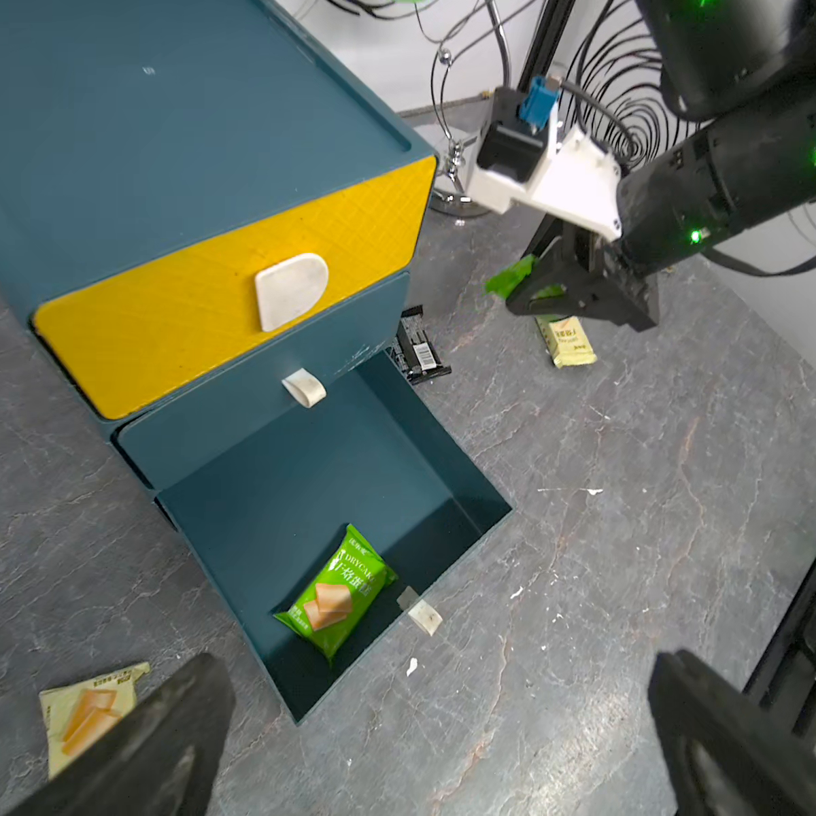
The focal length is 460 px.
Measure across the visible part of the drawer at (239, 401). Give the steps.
Real size ≈ 18.0 cm
Edge pixels: (130, 463), (399, 313)
Size in pixels = sqrt((399 - 130)^2 + (463 - 313)^2) = 308 px
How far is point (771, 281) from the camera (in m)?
0.664
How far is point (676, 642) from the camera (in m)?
0.384
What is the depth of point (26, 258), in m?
0.147
